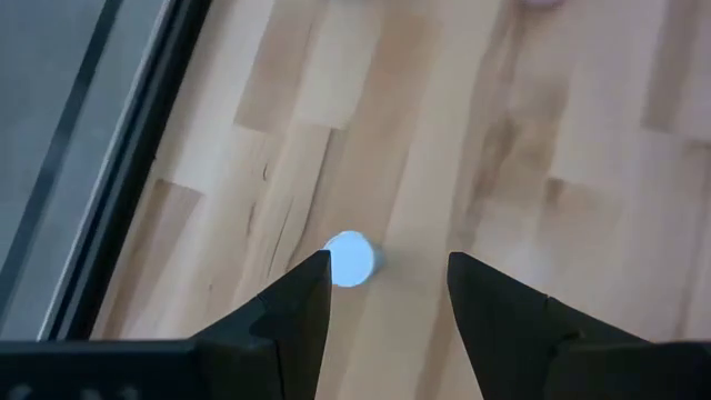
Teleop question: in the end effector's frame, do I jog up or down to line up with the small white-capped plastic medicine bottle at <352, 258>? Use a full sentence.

In the gripper's frame, the vertical direction toward the small white-capped plastic medicine bottle at <352, 258> is down.

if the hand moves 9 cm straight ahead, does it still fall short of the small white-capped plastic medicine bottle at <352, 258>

no

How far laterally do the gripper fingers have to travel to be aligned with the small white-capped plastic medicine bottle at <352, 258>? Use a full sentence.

The off-center distance of the small white-capped plastic medicine bottle at <352, 258> from the gripper centerline is 0.013 m to the left.

